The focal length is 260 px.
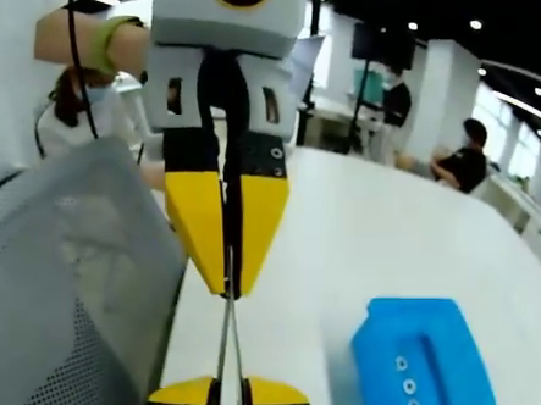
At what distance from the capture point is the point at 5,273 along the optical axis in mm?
100

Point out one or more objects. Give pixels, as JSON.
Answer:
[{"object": "tweezers", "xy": [224, 343]}]

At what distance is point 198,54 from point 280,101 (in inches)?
2.01

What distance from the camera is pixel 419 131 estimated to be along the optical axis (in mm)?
3480

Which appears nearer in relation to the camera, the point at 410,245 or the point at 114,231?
the point at 114,231

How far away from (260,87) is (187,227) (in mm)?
83

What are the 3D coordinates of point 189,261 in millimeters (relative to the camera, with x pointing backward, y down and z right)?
(-268, 64, -88)

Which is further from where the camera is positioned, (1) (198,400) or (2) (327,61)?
(2) (327,61)

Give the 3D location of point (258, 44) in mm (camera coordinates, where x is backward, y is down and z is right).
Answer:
(-127, -90, -3)

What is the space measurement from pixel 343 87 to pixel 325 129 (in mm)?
1778

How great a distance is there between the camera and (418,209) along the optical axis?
0.547m

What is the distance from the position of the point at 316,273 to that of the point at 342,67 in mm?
4192

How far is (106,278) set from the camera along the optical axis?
0.183m

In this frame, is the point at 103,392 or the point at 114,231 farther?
the point at 114,231

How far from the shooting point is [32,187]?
128mm

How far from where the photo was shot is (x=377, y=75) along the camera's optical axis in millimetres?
1601

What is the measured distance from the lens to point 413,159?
75.31 inches

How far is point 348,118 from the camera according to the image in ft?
6.431
